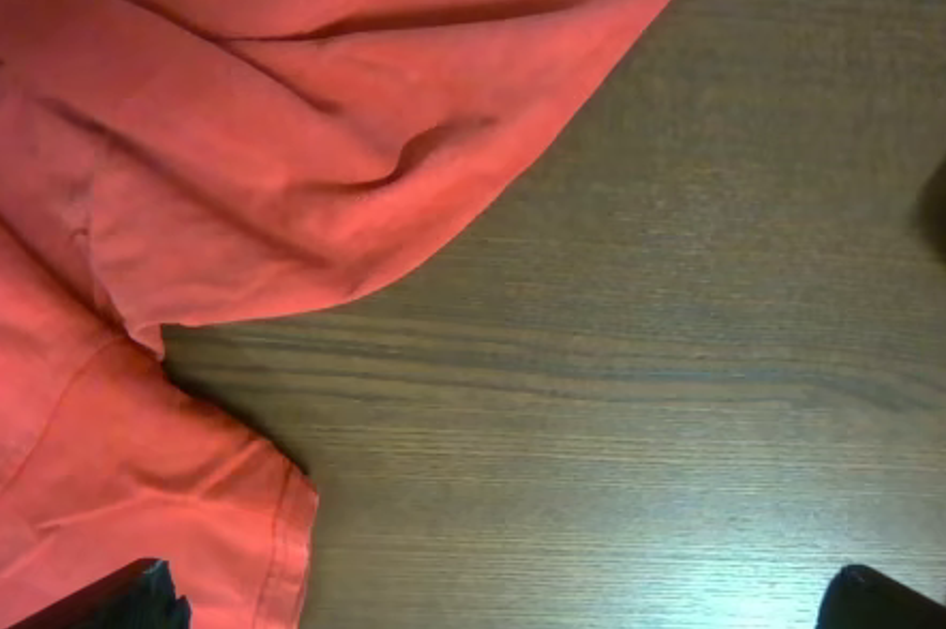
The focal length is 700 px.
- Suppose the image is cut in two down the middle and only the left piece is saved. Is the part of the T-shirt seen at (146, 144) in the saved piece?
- Yes.
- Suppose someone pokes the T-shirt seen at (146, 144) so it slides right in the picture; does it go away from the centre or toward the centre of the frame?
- Toward the centre.
